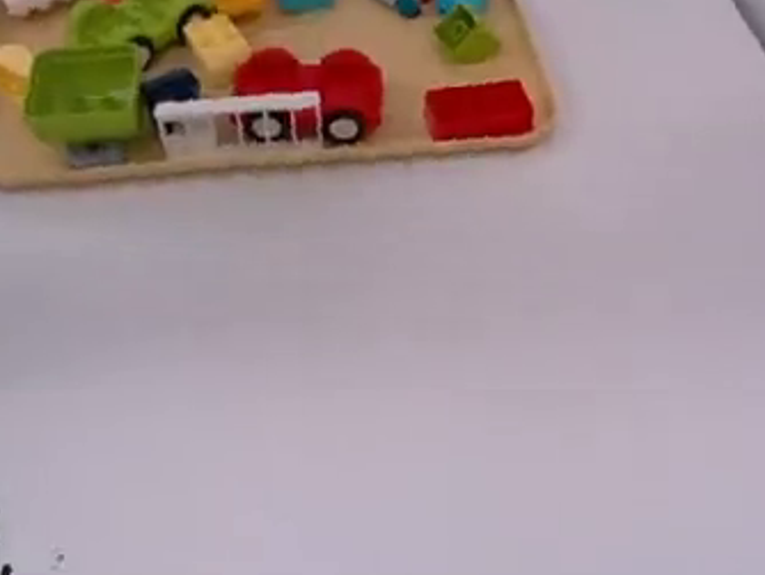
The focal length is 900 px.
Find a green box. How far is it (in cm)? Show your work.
Pixel: (83, 99)
Edge pixels: (25, 99), (137, 91)
Size in pixels = sqrt((137 - 25)**2 + (99 - 91)**2) = 112 px
Physical size ~ 6.5 cm
Distance = focal length * physical size / size in pixels = 900 * 6.5 / 112 = 52.2 cm
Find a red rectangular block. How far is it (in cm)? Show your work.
Pixel: (495, 111)
Edge pixels: (424, 115), (531, 106)
Size in pixels = sqrt((531 - 424)**2 + (115 - 106)**2) = 107 px
Physical size ~ 6.9 cm
Distance = focal length * physical size / size in pixels = 900 * 6.9 / 107 = 58.0 cm
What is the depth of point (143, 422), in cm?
44.0
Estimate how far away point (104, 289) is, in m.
0.492
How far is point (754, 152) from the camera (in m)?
0.591
